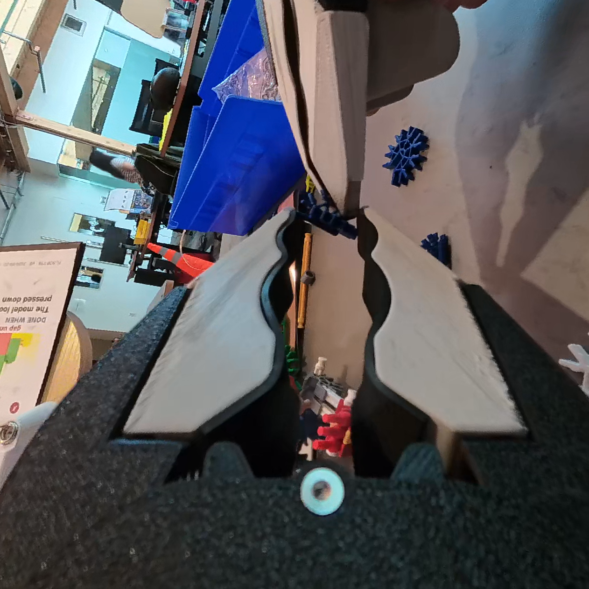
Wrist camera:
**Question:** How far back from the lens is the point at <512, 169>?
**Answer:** 15.8 cm

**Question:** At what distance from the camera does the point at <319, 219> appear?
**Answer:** 13.6 cm

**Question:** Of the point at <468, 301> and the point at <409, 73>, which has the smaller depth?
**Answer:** the point at <468, 301>

